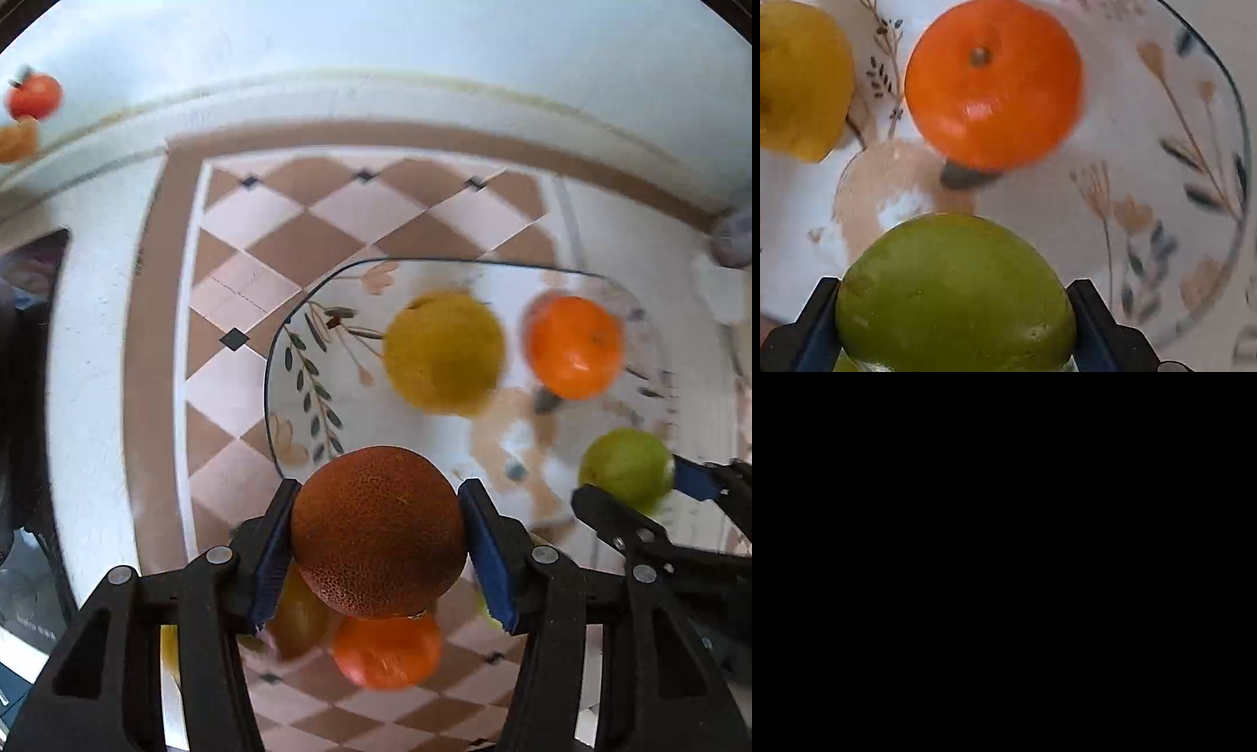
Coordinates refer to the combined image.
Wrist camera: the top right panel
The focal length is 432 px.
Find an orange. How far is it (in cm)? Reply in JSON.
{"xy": [993, 82], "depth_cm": 12.7}
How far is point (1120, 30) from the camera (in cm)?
15.5
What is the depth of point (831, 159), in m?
0.189
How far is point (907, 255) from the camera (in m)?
0.100
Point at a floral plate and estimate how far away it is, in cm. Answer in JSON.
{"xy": [1202, 93], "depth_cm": 14.1}
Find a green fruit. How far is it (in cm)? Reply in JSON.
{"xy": [958, 313], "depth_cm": 9.1}
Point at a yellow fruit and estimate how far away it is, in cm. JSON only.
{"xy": [780, 79], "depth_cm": 13.8}
